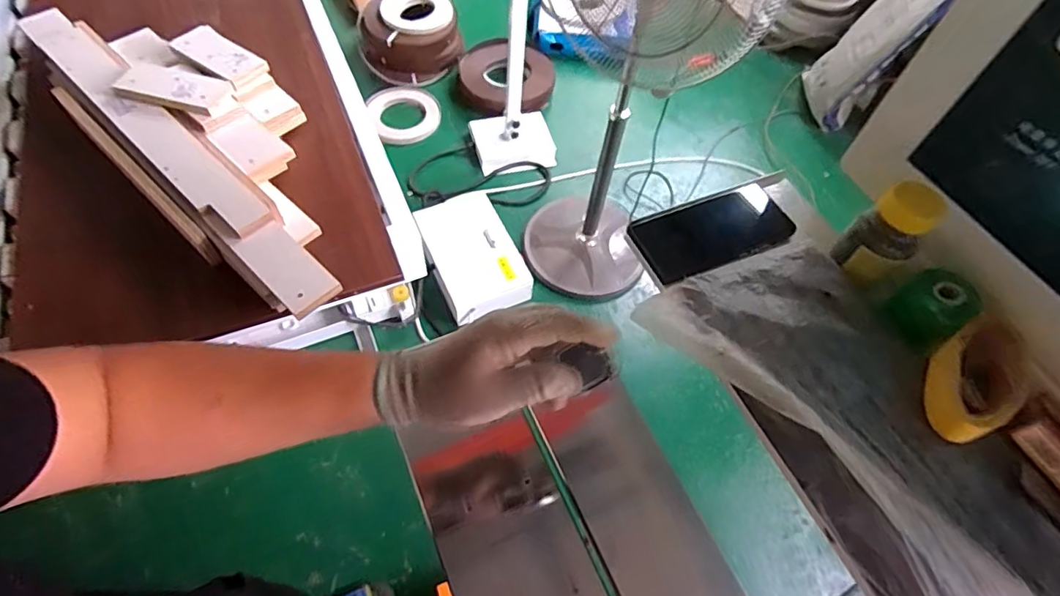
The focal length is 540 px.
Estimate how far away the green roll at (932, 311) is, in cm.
48.2
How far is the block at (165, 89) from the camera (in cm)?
94.5
